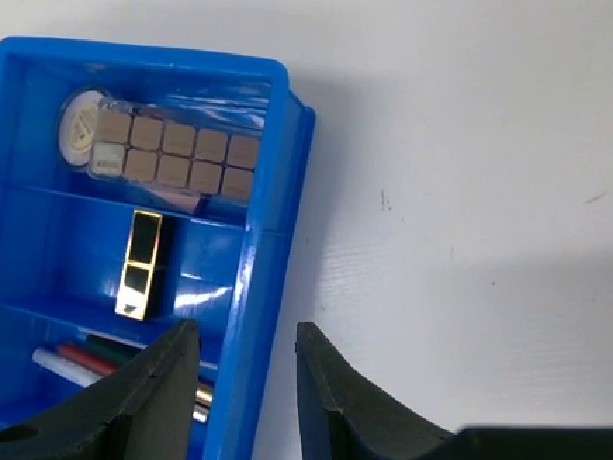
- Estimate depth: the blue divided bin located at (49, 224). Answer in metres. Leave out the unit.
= 0.408
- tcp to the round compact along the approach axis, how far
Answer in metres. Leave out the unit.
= 0.244
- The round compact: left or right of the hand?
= left
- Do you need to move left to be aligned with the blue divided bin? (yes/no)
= Yes.
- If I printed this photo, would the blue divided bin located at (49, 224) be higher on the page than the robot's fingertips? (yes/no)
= Yes.
